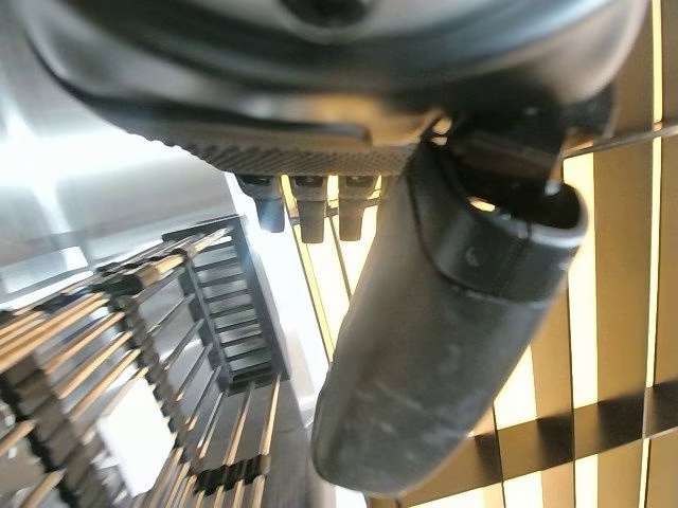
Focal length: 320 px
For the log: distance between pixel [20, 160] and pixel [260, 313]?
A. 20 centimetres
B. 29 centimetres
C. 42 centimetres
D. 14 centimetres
B
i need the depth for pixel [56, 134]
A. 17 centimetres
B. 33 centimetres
B
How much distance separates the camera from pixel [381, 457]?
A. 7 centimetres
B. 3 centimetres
A
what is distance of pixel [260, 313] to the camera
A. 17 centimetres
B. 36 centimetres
B
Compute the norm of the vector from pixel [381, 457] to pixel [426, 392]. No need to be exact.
2 centimetres
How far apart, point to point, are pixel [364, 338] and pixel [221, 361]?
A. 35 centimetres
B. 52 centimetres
A
